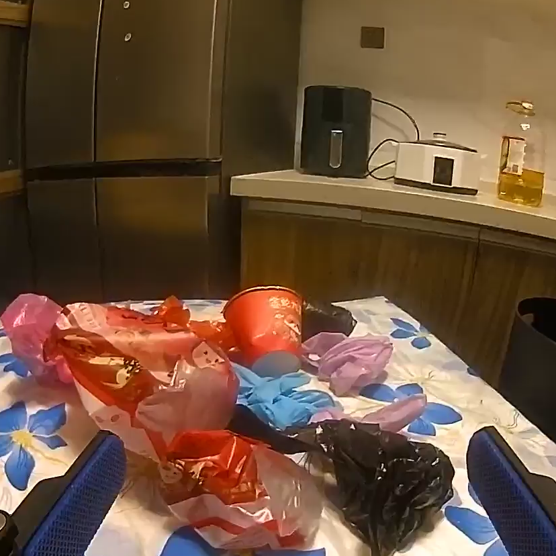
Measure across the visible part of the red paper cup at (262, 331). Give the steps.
Real size: about 6.8 cm
Edges: (232, 331), (301, 331)
Size in the image = 301 - 232 = 69 px
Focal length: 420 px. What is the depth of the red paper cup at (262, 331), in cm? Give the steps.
Depth = focal length * real size / size in the image = 420 * 6.8 / 69 = 41.4 cm
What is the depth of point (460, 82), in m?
1.22
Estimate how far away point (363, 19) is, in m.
1.22
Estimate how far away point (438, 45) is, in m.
1.19
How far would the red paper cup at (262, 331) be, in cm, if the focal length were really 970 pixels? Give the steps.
Depth = focal length * real size / size in the image = 970 * 6.8 / 69 = 95.6 cm
